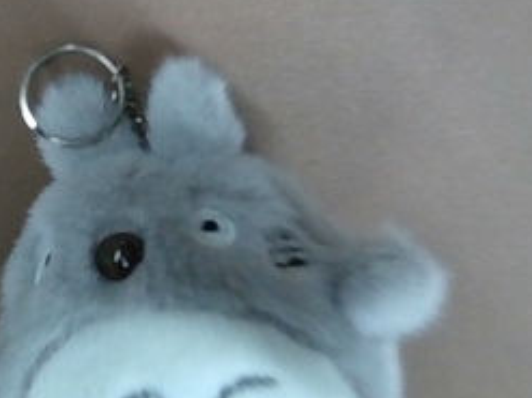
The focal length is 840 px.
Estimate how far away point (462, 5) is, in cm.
20.7
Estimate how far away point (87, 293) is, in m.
0.16
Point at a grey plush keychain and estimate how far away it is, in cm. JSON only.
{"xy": [186, 351], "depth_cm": 14.8}
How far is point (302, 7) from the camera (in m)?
0.20
